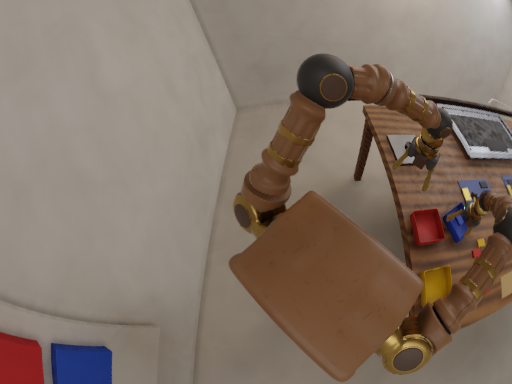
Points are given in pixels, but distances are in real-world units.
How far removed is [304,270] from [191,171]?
54.70 inches

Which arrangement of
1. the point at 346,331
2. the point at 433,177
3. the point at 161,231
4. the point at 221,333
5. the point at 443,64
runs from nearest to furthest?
the point at 346,331 < the point at 433,177 < the point at 161,231 < the point at 221,333 < the point at 443,64

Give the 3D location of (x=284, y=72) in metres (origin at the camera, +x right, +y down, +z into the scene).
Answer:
(0.343, -1.437, 2.094)

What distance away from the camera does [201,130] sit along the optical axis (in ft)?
5.601

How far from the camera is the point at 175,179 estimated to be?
132.6cm

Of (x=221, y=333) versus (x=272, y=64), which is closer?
(x=221, y=333)

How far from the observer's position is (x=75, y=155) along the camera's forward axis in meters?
0.593

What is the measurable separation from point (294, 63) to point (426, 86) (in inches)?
75.06

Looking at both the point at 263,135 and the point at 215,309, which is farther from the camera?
the point at 263,135

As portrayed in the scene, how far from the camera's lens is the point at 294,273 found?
317 mm

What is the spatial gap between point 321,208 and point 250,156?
71.47 inches

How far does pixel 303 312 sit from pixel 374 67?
416 mm

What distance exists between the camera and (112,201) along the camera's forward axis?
0.798 metres

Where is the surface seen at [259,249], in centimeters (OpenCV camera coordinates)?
(0.6, 10.5, 35.5)

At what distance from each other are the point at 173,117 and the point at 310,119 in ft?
4.246

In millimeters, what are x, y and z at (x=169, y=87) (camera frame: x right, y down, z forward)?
(-634, -765, 1232)

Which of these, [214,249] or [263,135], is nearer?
[214,249]

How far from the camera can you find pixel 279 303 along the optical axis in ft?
0.969

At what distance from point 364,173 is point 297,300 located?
170.7 centimetres

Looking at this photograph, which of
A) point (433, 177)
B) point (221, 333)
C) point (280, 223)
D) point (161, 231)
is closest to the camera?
point (280, 223)

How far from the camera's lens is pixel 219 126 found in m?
2.093

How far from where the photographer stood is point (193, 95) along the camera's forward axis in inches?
61.54

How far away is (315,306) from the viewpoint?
0.912ft
